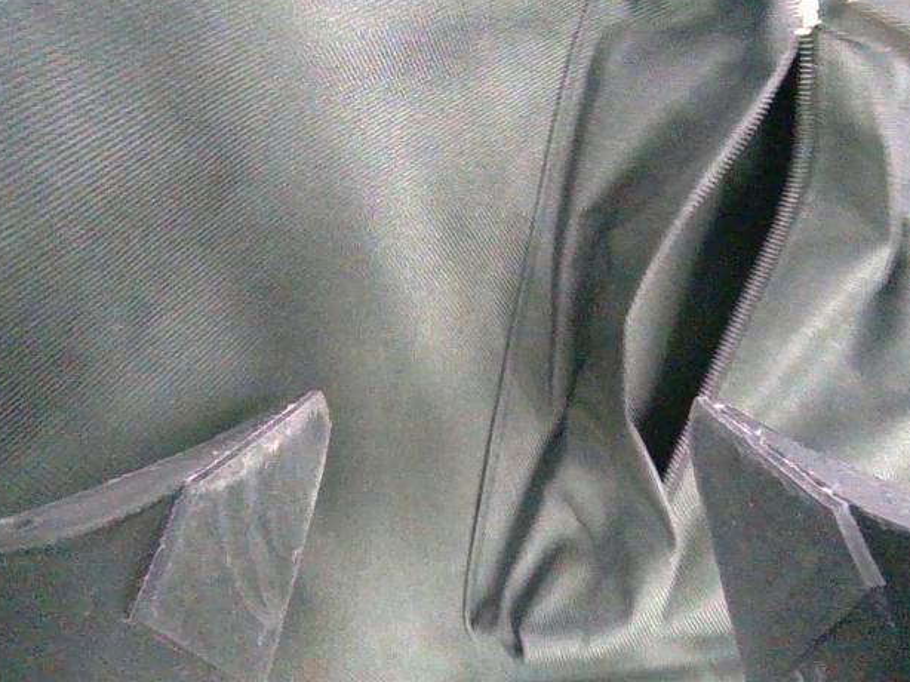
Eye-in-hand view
Could you estimate how far the half-open zip seen at <726, 267> is from the fingertips of the gripper (cm)? A rough figure will do. Answer: Roughly 9 centimetres.
